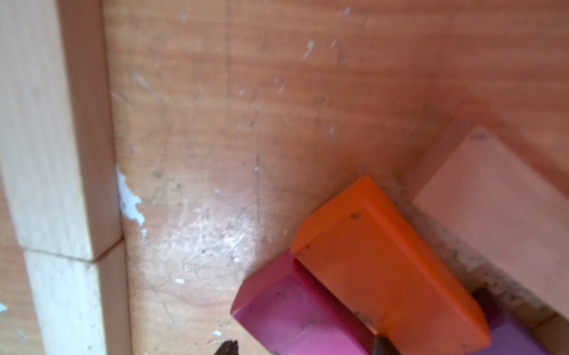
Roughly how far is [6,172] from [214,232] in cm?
6.0

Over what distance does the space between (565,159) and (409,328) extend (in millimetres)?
66

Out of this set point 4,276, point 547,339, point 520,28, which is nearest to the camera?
point 520,28

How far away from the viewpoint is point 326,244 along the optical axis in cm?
7.9

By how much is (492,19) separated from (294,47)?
5.1 centimetres

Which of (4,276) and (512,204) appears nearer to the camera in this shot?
(512,204)

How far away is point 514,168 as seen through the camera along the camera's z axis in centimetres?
6.7

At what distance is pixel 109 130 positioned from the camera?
0.092 metres

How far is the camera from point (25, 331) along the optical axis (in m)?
0.132

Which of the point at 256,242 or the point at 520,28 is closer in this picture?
the point at 520,28

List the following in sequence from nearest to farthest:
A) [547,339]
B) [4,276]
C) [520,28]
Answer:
[520,28] → [547,339] → [4,276]

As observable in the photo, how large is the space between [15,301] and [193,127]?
0.114 m

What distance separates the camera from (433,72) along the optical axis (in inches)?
2.95

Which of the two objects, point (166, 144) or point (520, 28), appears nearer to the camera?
point (520, 28)

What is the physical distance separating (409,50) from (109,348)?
0.142 m

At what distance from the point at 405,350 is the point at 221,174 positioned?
0.268 feet

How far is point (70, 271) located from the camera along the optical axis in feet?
0.318

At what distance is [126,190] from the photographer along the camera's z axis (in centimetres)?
10.1

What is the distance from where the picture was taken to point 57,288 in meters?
0.100

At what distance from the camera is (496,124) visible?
7.6 cm

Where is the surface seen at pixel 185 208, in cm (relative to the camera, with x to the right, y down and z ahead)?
(-3.4, 1.0, 9.9)

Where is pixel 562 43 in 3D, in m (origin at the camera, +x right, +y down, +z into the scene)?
(0.071, -0.032, 0.068)

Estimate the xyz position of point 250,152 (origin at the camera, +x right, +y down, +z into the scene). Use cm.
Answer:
(-1.0, -0.7, 8.9)
